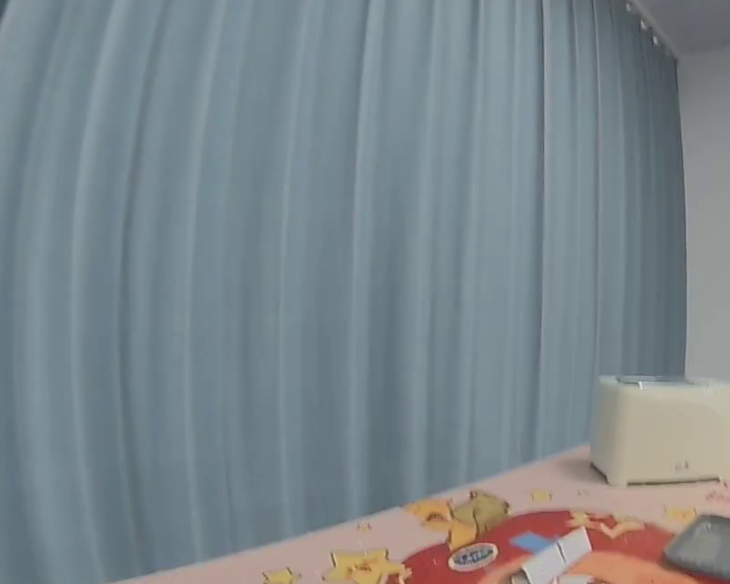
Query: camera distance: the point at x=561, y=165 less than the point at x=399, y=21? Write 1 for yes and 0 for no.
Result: 0
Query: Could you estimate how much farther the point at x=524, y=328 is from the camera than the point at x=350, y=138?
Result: It's 0.36 m deeper.
